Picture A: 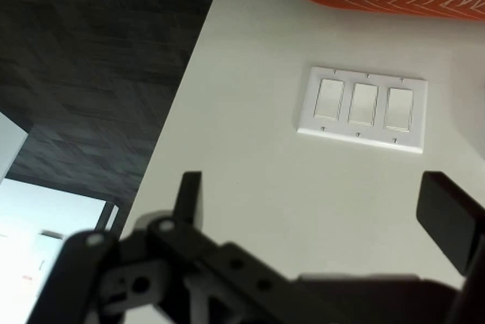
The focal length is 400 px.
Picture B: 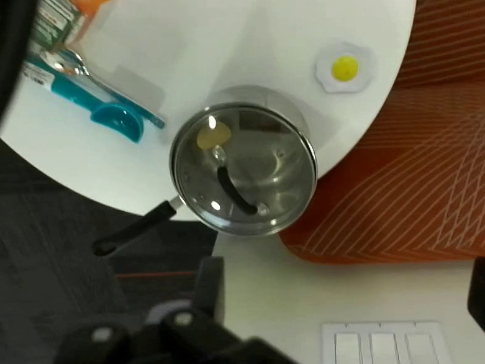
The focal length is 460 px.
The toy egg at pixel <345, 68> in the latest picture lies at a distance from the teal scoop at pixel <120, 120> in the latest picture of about 267 millimetres.
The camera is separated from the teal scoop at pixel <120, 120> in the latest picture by 543 millimetres.
